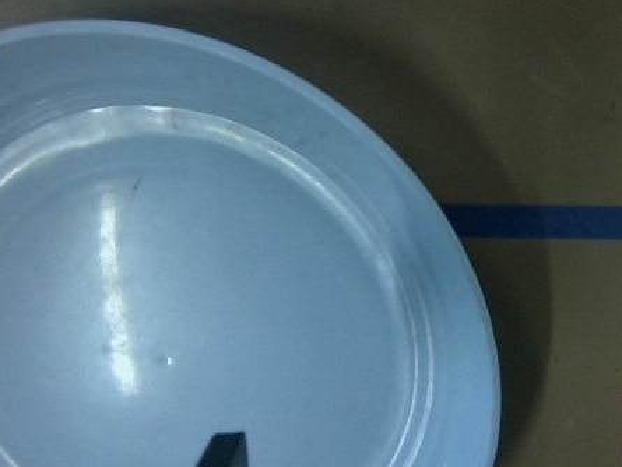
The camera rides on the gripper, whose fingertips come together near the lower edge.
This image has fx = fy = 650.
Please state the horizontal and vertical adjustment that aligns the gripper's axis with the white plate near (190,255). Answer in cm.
left by 7; up by 4
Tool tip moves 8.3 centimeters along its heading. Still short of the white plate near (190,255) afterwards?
no
